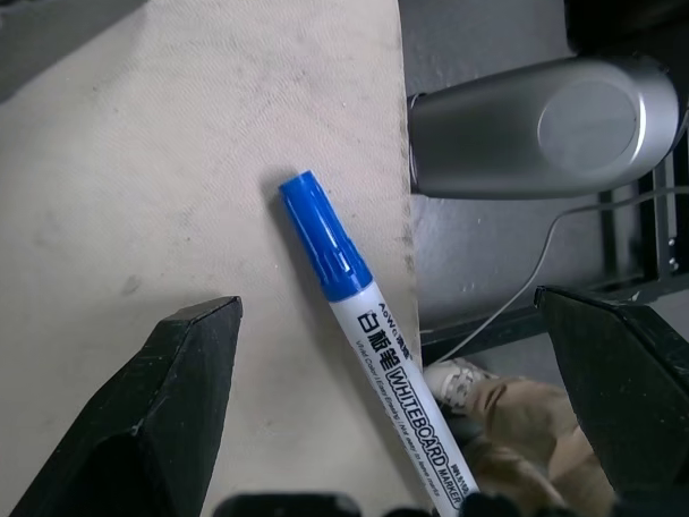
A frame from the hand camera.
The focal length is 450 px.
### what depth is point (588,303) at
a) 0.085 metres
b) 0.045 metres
a

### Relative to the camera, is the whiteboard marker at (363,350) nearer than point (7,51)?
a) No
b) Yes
a

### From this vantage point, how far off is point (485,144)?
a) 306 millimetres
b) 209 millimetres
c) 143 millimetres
a

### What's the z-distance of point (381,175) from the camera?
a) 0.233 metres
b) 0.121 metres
b

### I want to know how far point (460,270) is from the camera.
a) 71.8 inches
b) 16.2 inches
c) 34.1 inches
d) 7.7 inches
c

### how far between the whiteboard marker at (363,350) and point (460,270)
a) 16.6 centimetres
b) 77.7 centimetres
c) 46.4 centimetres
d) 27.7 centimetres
b

